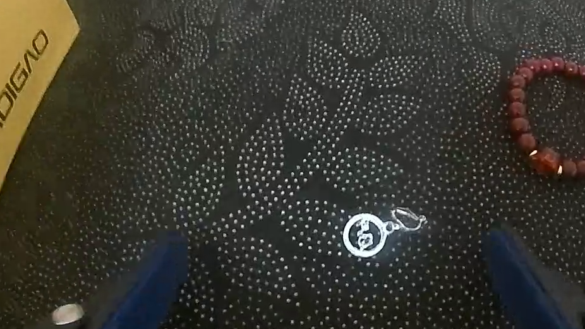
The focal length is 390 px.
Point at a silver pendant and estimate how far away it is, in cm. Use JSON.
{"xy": [366, 233], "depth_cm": 11.8}
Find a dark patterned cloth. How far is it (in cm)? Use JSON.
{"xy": [267, 76], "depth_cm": 15.8}
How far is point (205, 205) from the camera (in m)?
0.124
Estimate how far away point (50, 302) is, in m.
0.099
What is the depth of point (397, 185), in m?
0.127
